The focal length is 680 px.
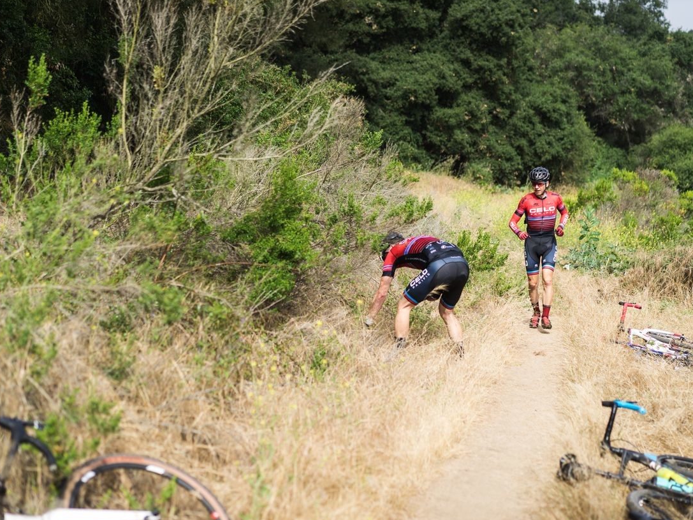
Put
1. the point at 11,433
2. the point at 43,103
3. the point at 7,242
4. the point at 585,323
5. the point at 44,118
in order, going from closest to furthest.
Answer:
the point at 11,433 < the point at 7,242 < the point at 43,103 < the point at 585,323 < the point at 44,118

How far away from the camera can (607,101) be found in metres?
37.4

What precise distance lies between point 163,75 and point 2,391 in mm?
4084

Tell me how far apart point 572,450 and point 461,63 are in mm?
22400

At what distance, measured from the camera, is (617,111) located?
37.2 metres

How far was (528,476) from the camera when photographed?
189 inches

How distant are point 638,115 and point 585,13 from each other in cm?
1331

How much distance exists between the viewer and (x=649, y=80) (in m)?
37.7

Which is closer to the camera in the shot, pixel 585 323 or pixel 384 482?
pixel 384 482

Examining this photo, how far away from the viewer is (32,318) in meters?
4.09

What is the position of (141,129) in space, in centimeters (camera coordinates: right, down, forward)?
(-205, -130, 686)

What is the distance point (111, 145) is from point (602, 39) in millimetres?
38345

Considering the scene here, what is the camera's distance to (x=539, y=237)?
8786mm

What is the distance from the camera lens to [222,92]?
7.60m

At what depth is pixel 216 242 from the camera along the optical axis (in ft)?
21.9

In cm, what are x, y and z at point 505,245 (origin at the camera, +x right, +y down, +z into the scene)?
(304, -28, 1304)

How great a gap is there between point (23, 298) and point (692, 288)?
9099 millimetres

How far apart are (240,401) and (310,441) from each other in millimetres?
746

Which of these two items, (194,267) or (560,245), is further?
(560,245)

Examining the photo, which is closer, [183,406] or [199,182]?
[183,406]

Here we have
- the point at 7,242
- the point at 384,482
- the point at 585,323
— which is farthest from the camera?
the point at 585,323

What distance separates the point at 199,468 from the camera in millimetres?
4210

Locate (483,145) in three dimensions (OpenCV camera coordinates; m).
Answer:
(5.19, -4.35, 25.81)
